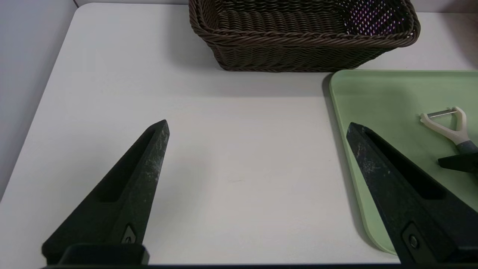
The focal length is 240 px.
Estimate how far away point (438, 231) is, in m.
0.07
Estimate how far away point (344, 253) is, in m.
0.27
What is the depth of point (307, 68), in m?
0.37
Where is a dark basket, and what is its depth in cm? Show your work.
Location: (271, 36)
Endpoints: (199, 35), (418, 35)
Span in pixels = 418 - 199 = 219 px
Physical span ~ 27.5 cm
Depth = focal length * physical span / span in pixels = 240 * 27.5 / 219 = 30.1 cm
